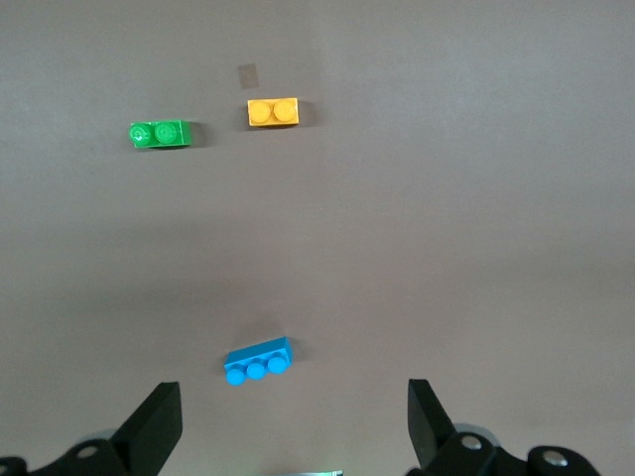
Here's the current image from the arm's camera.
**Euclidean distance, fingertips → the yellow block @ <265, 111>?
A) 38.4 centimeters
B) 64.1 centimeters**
A) 38.4 centimeters

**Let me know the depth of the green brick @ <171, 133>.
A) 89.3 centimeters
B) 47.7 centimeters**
B) 47.7 centimeters

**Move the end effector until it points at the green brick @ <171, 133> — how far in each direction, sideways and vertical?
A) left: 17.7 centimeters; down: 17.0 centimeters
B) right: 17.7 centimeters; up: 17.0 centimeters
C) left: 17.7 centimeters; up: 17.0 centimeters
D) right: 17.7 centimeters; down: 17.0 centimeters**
C) left: 17.7 centimeters; up: 17.0 centimeters

